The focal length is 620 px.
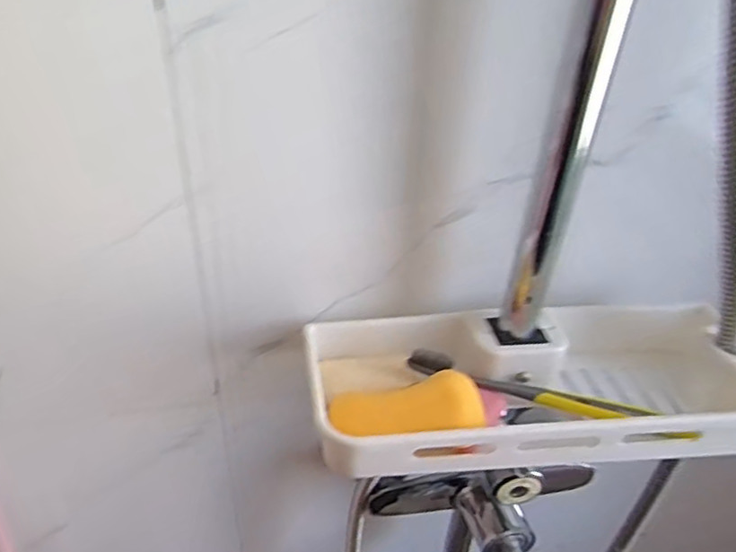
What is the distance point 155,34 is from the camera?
0.316 m

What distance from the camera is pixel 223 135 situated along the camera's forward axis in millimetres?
359

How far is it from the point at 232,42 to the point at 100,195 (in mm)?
120

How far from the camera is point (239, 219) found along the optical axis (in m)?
0.394

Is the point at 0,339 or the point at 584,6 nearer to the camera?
the point at 584,6

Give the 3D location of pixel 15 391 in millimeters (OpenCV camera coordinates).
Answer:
(-261, 85, 422)

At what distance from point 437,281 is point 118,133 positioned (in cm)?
23.0

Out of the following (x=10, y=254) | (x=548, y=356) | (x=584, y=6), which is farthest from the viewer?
(x=548, y=356)

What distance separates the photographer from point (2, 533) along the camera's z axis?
1.500 ft

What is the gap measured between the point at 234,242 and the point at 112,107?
0.371 ft

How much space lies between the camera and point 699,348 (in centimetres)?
44.1

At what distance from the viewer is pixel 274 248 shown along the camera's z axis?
0.418 metres

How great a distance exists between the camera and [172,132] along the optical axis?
0.346 meters

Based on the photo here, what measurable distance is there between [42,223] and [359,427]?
9.11 inches

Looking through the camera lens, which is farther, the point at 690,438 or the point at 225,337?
the point at 225,337

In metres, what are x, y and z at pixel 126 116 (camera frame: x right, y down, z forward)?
(-0.134, -0.088, 0.336)

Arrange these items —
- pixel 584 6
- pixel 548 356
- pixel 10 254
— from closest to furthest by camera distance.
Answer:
pixel 584 6 → pixel 10 254 → pixel 548 356

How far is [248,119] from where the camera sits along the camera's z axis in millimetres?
358

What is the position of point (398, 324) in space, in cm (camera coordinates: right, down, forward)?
(1.9, 3.3, 42.7)

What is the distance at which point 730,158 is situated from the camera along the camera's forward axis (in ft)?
1.220

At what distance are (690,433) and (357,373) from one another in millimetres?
198

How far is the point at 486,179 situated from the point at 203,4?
0.202 metres

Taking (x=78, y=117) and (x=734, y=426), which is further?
(x=734, y=426)
